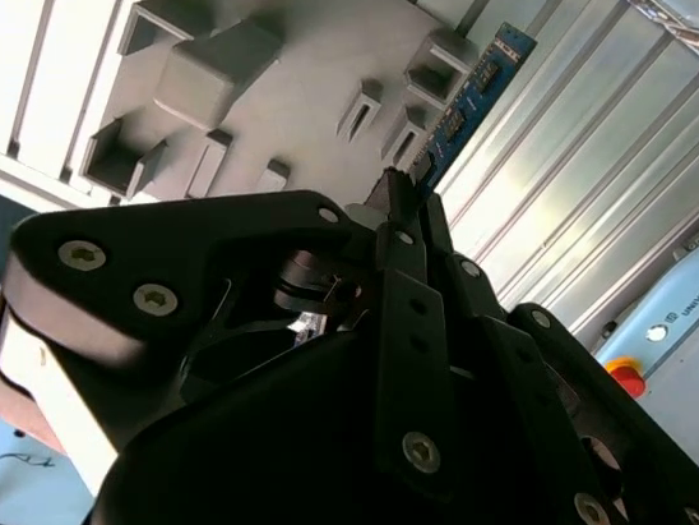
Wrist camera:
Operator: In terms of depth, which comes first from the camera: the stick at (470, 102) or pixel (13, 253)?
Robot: pixel (13, 253)
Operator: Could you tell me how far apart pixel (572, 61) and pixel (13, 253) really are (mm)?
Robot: 351 millimetres
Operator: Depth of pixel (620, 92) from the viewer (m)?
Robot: 0.339 metres
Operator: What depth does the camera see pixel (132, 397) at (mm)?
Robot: 74 millimetres
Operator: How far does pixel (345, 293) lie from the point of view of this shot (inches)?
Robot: 4.5 inches
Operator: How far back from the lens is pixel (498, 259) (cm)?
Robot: 41.8 centimetres
